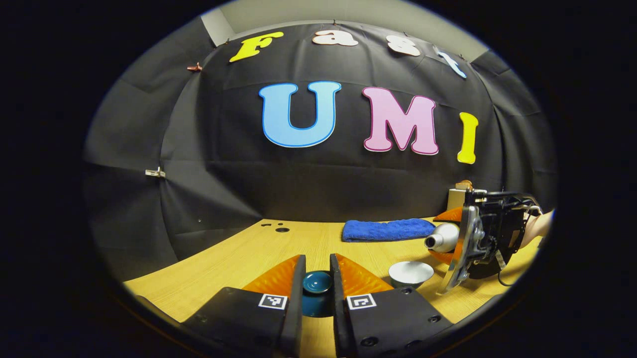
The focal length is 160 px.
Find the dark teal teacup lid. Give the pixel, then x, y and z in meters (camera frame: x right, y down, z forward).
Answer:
[317,283], at (-0.001, 0.099, 0.108)

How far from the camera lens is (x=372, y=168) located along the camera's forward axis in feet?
1.96

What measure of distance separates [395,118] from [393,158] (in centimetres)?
19.2

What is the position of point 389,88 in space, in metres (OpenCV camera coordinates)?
(0.312, -0.459, 0.529)

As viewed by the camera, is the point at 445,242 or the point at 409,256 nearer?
the point at 445,242

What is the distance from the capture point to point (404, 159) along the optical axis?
0.58 m

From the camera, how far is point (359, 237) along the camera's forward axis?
0.46 m

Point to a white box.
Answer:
(457, 197)

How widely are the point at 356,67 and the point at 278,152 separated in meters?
0.57

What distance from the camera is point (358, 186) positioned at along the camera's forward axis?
61.5 cm

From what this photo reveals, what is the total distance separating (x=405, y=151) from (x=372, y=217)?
1.153 ft

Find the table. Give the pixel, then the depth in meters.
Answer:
(234, 263), 0.278 meters

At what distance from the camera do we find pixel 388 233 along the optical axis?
0.46 m

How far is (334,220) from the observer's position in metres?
0.65

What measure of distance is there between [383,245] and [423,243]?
13.6 centimetres

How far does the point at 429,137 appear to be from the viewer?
55.0 cm

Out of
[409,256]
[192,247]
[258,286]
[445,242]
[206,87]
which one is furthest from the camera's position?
[206,87]

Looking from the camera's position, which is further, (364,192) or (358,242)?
(364,192)

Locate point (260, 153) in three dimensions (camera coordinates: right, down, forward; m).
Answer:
(-0.232, -0.123, 0.595)

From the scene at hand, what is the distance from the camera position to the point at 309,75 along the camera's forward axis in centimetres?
53.2

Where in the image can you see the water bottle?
[440, 237]

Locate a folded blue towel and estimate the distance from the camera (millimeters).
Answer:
[382, 229], 500 millimeters
